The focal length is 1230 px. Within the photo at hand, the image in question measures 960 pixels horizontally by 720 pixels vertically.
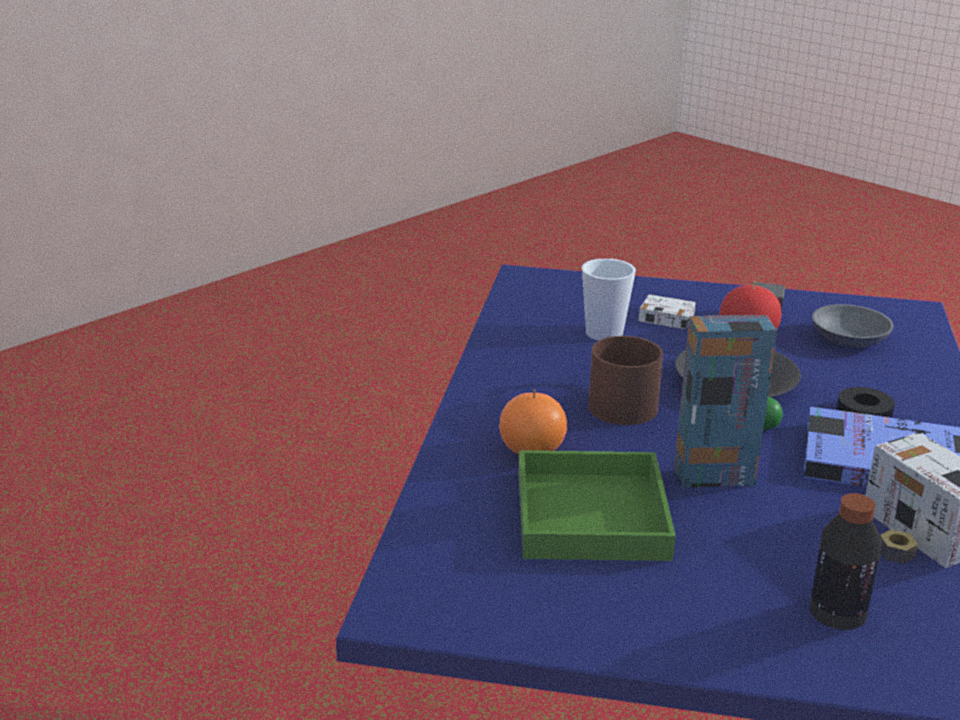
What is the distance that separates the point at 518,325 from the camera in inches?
67.86

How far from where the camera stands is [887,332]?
5.428 feet

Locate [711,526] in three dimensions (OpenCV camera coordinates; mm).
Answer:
(243, 175, 1292)

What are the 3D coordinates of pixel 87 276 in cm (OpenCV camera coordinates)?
(-112.2, -23.9, 351.7)

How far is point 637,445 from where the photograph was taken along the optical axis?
143.7cm

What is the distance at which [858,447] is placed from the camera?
1.397 meters

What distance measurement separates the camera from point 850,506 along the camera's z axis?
3.632 feet

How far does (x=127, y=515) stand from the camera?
8.855 ft

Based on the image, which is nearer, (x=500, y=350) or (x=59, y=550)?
(x=500, y=350)

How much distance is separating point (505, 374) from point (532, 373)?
3.5 centimetres

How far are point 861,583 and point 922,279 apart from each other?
3.063 meters

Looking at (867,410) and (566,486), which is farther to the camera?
(867,410)

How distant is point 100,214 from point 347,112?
3.023 feet

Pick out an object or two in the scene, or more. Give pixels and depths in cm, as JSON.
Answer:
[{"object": "nut", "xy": [898, 546], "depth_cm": 123.7}, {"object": "cup", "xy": [606, 296], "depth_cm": 164.5}]

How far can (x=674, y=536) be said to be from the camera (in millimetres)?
1224

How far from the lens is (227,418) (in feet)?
10.122

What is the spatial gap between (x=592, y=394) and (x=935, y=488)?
0.424m
